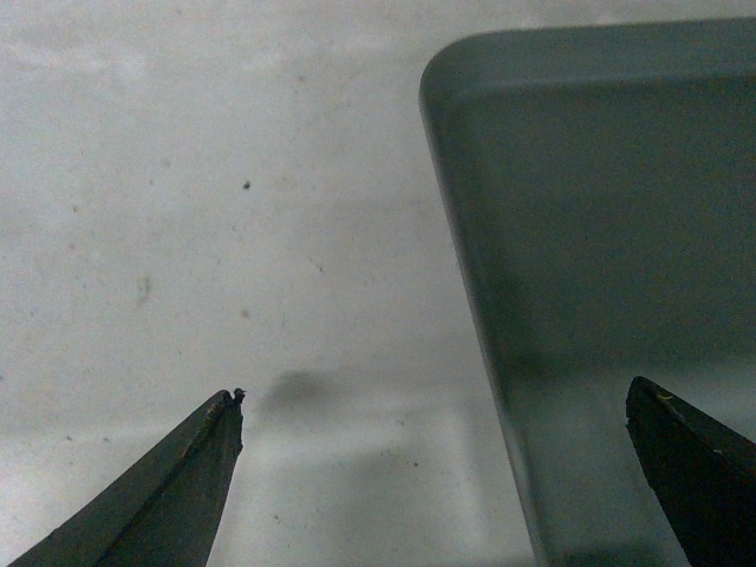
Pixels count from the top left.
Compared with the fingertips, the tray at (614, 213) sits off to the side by 6cm to the right.
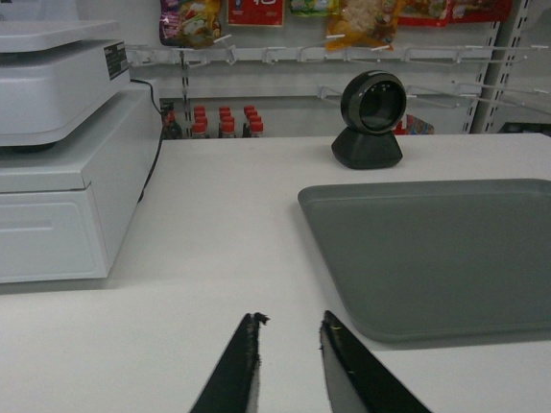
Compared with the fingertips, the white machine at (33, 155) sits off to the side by 18cm to the left.
